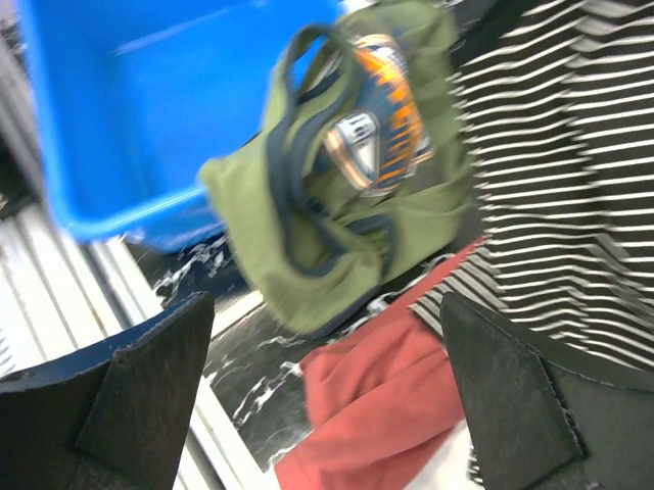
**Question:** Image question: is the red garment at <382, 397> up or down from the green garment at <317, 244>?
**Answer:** down

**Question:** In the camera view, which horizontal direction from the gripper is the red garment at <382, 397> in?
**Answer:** right

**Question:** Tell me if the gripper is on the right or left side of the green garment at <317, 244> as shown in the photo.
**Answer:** right

